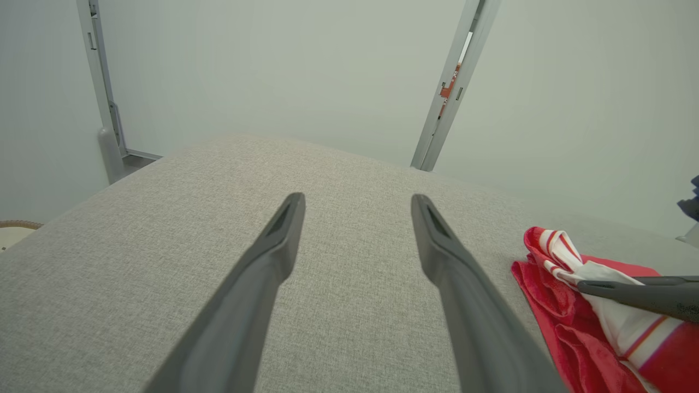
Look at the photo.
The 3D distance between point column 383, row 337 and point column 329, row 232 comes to 11.8 centimeters.
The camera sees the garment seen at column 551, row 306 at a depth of 24.4 centimeters.
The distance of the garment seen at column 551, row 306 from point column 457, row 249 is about 24.8 centimeters.
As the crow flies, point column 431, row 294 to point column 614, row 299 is 14.5 centimeters.
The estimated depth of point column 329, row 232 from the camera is 29.1 centimeters.
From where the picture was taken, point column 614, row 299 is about 20.5 centimeters away.
